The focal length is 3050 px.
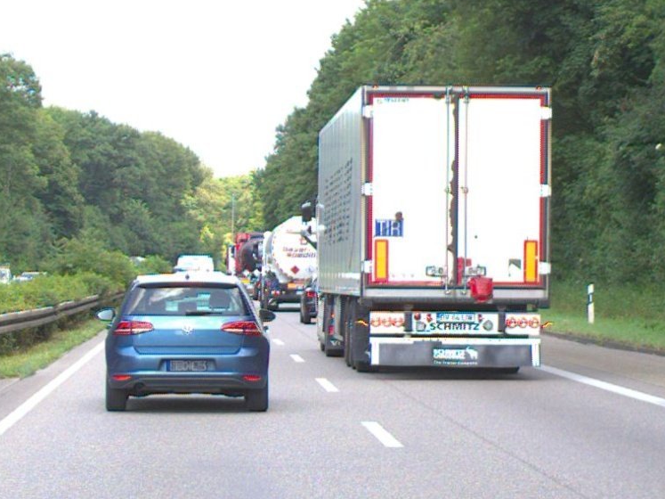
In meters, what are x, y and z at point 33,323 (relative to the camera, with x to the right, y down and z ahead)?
(-4.96, 1.22, 50.44)

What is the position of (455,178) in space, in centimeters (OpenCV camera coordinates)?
(165, -94, 4100)

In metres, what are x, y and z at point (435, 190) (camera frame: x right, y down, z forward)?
(1.39, -0.79, 40.96)

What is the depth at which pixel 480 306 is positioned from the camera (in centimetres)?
4105

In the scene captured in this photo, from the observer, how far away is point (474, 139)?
135ft

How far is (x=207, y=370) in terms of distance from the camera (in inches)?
1205

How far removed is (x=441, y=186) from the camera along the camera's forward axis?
134ft

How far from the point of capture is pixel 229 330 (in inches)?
1211

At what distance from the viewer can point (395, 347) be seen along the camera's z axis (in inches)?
1701

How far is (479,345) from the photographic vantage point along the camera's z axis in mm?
40968

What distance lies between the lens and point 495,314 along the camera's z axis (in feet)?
135

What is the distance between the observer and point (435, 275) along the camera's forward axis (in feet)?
135
